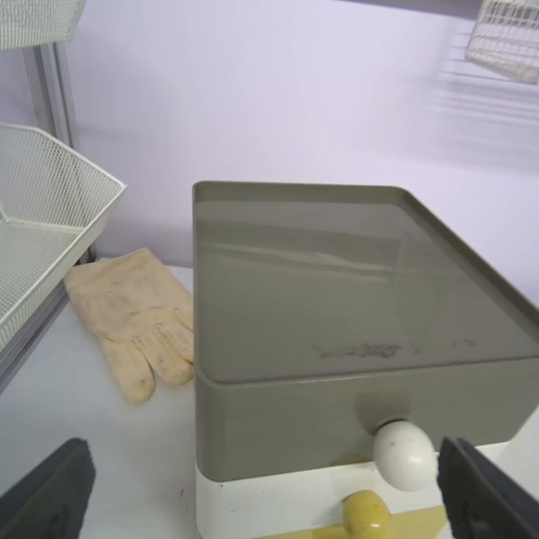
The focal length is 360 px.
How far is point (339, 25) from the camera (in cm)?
41.8
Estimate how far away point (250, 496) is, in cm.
19.5
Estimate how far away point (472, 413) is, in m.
0.19
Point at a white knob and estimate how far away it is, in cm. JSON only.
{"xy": [401, 460], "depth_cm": 16.6}
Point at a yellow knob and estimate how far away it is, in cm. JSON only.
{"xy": [367, 517], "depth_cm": 20.5}
